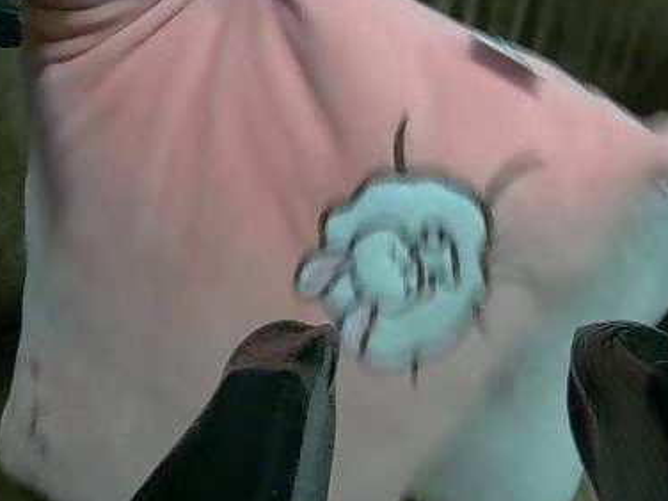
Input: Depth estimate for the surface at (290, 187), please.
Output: It's about 29.9 centimeters away.
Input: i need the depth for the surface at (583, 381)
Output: Roughly 9.7 centimeters from the viewpoint.
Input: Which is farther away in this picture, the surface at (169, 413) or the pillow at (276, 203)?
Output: It would be the surface at (169, 413).
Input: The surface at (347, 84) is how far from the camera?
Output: Approximately 28.2 centimeters.
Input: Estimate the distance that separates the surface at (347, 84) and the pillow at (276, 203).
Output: I'd say 5.7 centimeters.
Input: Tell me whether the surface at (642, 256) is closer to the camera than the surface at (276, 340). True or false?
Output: False.
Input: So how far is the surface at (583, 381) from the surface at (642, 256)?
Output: Around 52.2 centimeters.
